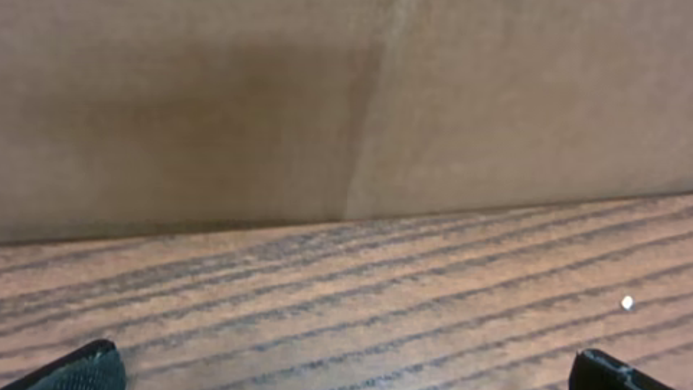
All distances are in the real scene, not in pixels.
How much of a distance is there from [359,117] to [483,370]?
0.073m

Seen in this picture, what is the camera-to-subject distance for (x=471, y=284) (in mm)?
138

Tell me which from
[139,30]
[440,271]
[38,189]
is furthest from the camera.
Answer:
[440,271]

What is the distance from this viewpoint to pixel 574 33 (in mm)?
100

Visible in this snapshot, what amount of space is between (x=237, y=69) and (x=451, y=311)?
86 mm

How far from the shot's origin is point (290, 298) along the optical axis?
0.416ft

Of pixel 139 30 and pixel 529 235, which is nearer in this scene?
pixel 139 30

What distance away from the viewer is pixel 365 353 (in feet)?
0.393

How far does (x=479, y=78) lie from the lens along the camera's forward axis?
0.346 feet

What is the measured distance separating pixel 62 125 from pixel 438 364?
105mm

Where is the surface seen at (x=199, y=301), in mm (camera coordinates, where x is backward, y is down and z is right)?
(-123, 28, -39)

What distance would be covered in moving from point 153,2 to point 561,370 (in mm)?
129

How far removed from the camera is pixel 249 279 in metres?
0.128

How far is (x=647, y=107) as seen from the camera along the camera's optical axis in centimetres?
12.6

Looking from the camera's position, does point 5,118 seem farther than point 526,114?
No

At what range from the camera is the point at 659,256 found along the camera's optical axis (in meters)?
0.155

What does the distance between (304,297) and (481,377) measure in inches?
2.01

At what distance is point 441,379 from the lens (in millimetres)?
118

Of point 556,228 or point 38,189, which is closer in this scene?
point 38,189

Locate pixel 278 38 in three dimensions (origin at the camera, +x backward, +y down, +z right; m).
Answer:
(-0.090, -0.030, -0.013)

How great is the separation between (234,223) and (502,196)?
85mm

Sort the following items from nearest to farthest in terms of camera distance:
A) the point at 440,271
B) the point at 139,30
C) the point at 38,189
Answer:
the point at 139,30 < the point at 38,189 < the point at 440,271

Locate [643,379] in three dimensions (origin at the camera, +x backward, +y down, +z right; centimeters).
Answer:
(-7.7, 3.1, 5.0)
